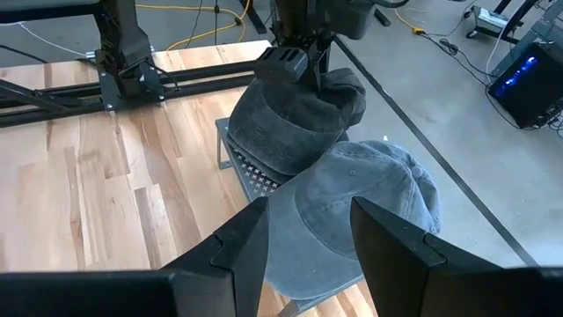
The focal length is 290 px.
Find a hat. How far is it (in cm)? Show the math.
Pixel: (290, 120)
Edge pixels: (245, 155), (343, 68)
Apparent size = sqrt((343 - 245)**2 + (155 - 68)**2) = 131 px
True size ~ 18.9 cm
Depth = focal length * true size / apparent size = 290 * 18.9 / 131 = 41.8 cm
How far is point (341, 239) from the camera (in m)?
0.33
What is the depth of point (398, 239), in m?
0.07
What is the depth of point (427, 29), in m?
3.01
